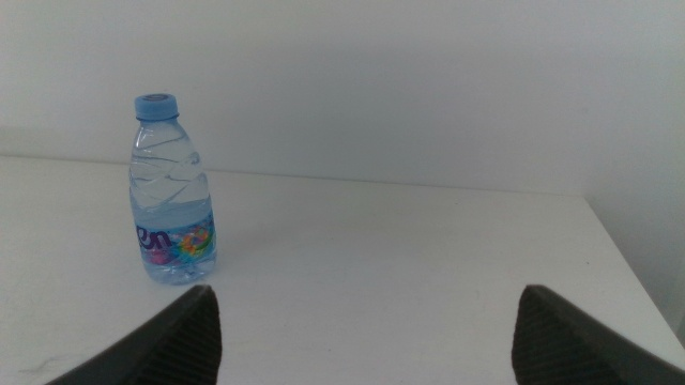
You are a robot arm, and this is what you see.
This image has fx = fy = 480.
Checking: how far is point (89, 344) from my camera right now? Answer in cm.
37.0 cm
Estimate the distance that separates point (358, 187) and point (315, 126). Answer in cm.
9.9 cm
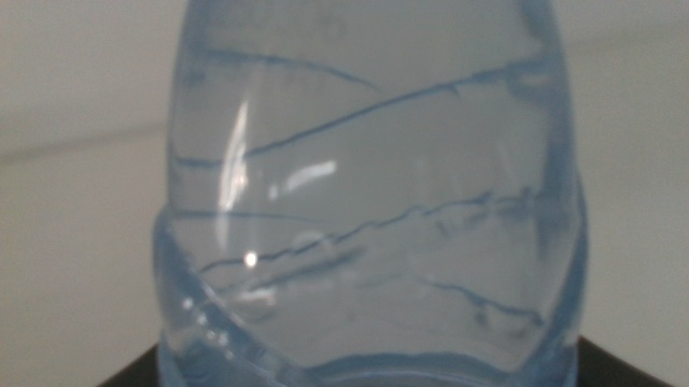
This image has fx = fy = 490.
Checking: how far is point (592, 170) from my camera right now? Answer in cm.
39.0 cm
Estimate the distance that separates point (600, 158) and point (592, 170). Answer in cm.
1.7 cm
